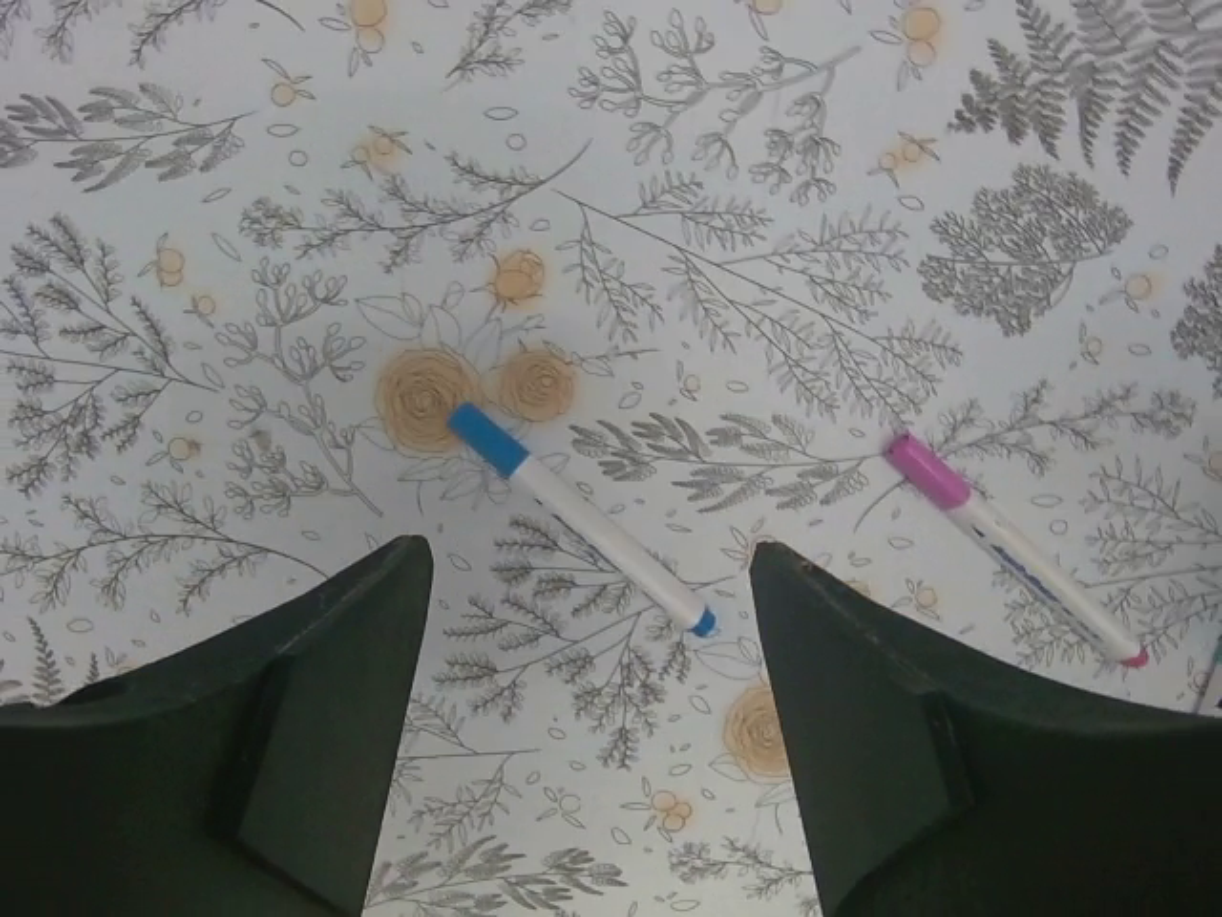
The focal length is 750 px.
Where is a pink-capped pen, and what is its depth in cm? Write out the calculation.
Location: (913, 459)
Opposite edges: (894, 442), (1139, 666)
Size in pixels = sqrt((1139 - 894)**2 + (666 - 442)**2) = 332 px
Real size ~ 12.4 cm
Distance from the camera = focal length * real size / size in pixels = 750 * 12.4 / 332 = 28.0 cm
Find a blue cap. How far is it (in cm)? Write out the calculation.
Location: (468, 421)
Opposite edges: (454, 409), (519, 466)
Size in pixels = sqrt((519 - 454)**2 + (466 - 409)**2) = 86 px
Real size ~ 3.1 cm
Distance from the camera = focal length * real size / size in pixels = 750 * 3.1 / 86 = 27.0 cm
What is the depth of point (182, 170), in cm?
27.1
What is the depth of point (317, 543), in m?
0.28
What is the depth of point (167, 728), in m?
0.06
